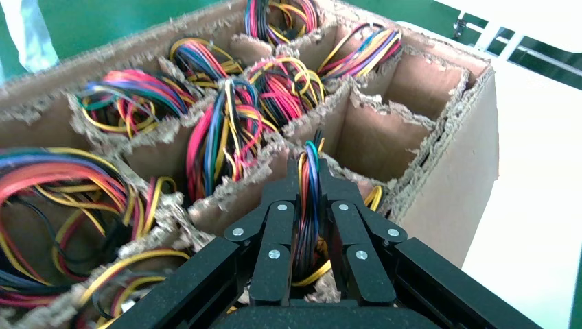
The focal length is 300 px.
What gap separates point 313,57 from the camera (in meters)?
0.329

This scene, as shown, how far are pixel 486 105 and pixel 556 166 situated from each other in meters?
0.496

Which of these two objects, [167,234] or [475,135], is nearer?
[167,234]

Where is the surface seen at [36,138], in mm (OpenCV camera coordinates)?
(-195, -23, 226)

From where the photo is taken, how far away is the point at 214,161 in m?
0.214

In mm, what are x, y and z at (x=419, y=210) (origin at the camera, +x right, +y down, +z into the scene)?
(77, 25, 179)

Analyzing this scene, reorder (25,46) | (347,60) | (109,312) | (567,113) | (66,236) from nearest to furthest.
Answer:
(109,312) → (66,236) → (347,60) → (567,113) → (25,46)

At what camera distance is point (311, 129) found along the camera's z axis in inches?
9.43

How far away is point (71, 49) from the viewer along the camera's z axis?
1800 millimetres

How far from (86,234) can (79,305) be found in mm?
81

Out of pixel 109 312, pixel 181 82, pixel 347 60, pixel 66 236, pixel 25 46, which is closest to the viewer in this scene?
pixel 109 312

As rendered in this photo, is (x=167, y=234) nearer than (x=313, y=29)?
Yes

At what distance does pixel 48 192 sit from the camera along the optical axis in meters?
0.169

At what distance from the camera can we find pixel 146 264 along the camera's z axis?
0.537 ft

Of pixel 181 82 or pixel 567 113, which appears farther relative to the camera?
pixel 567 113

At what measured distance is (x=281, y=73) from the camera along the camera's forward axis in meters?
0.232

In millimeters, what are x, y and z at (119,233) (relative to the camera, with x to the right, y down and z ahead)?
(-119, 45, 205)

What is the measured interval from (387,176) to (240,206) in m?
0.157

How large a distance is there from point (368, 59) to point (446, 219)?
157mm

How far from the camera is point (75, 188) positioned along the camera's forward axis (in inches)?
7.10

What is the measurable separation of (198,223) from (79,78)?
0.167 meters

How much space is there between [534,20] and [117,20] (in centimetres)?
232.6

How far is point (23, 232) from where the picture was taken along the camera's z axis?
0.183m
